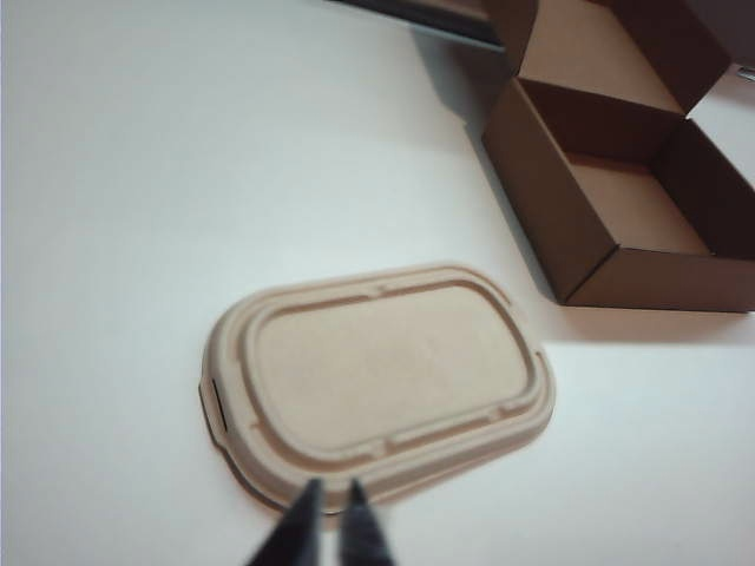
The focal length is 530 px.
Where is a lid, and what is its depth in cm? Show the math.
Position in the image: (389, 380)
Endpoints: (344, 280), (406, 489)
Size in pixels = sqrt((406 - 344)^2 + (489 - 280)^2) = 218 px
Real size: about 11.6 cm
Distance = focal length * real size / size in pixels = 530 * 11.6 / 218 = 28.2 cm
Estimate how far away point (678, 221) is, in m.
0.51
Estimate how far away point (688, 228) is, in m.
0.50
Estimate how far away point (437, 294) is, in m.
0.32
